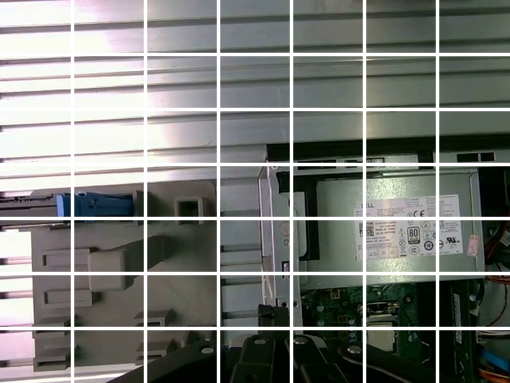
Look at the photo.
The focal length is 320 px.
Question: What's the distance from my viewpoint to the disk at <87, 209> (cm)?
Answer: The estimated depth of the disk at <87, 209> from the camera is 24.1cm.

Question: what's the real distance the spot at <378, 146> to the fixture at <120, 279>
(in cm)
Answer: The estimated distance from the fixture at <120, 279> to the spot at <378, 146> is 20.7cm.

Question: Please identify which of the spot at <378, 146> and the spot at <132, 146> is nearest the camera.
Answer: Of the spot at <378, 146> and the spot at <132, 146>, the shallower in depth is the spot at <378, 146>.

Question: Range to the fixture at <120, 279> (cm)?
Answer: The depth of the fixture at <120, 279> is 23.1cm.

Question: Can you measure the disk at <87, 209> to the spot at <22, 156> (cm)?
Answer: The disk at <87, 209> and the spot at <22, 156> are 21.1cm apart.

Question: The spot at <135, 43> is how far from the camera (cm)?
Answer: The spot at <135, 43> lies at roughly 38.4cm from the camera.

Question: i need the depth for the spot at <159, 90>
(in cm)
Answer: Along the camera's viewing axis, the spot at <159, 90> is 38.3cm out.

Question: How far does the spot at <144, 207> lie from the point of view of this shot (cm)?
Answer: The spot at <144, 207> is at a depth of 35.3cm.

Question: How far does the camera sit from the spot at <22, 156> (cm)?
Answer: Measured from the camera, the spot at <22, 156> is 37.7cm away.

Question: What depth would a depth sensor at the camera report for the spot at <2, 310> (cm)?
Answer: The distance between the lens and the spot at <2, 310> is 36.9cm.

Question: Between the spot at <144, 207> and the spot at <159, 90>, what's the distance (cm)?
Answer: The 3D distance between the spot at <144, 207> and the spot at <159, 90> comes to 14.6cm.

